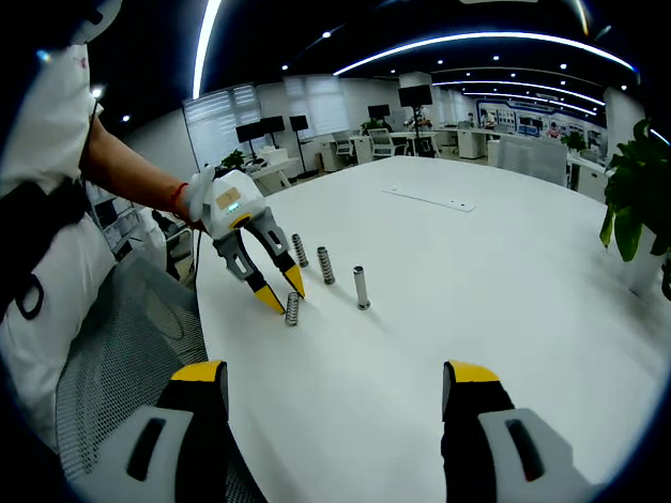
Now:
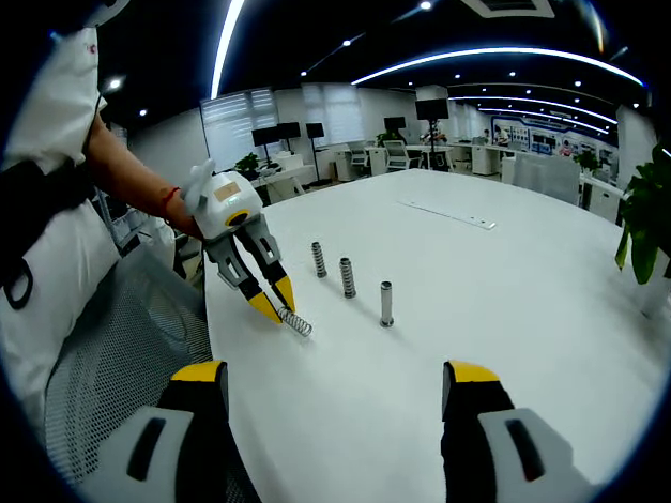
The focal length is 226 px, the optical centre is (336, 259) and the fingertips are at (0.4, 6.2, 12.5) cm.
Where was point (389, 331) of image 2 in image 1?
[369, 317]
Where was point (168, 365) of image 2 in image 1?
[166, 364]
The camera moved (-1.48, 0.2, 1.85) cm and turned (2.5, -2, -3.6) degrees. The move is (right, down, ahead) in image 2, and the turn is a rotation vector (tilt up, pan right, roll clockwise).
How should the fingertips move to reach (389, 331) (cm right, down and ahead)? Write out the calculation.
Match in image 1: (369, 317)
Lens distortion: too large to triangulate
Depth by eye: about 25.2 cm
Right of the camera: about 6.2 cm
Down from the camera: about 8.4 cm
Offset = (right, down, depth) - fingertips = (6.2, 8.4, 25.2) - (0.4, 6.2, 12.5) = (5.8, 2.2, 12.7) cm
Is that point where the fingertips would close? no
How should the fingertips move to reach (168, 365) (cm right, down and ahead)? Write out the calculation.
Match in image 1: (166, 364)
Lens distortion: too large to triangulate
Depth by eye: about 20.8 cm
Right of the camera: about -21.7 cm
Down from the camera: about 13.7 cm
Offset = (right, down, depth) - fingertips = (-21.7, 13.7, 20.8) - (0.4, 6.2, 12.5) = (-22.1, 7.5, 8.3) cm
Is that point where the fingertips would close? no
